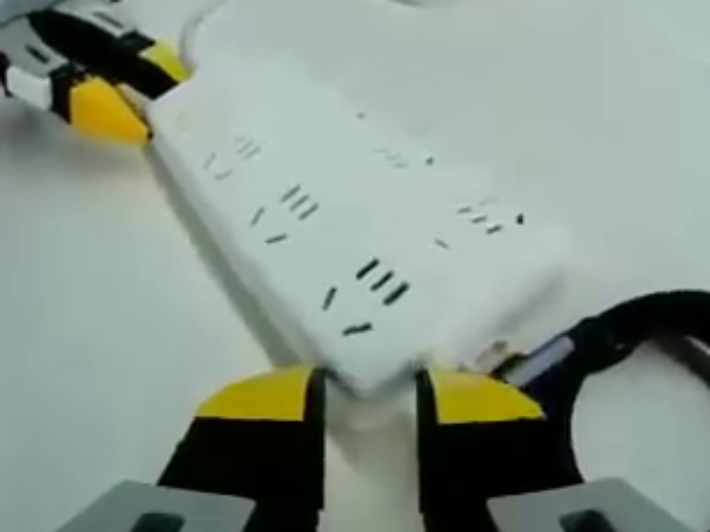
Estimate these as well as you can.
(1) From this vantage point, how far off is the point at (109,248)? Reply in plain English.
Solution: The distance between the lens and the point at (109,248) is 20.8 centimetres.
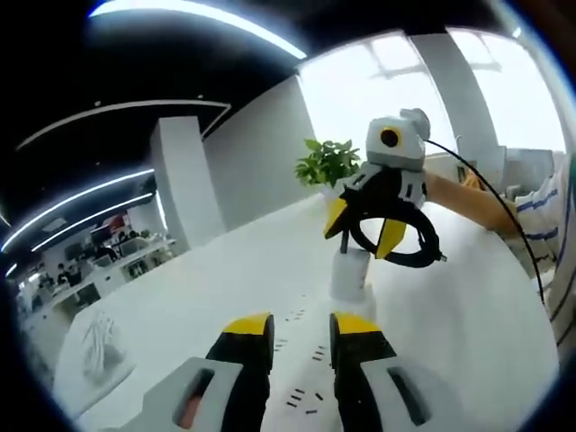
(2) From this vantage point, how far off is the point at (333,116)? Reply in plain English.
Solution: The distance between the lens and the point at (333,116) is 210.0 centimetres.
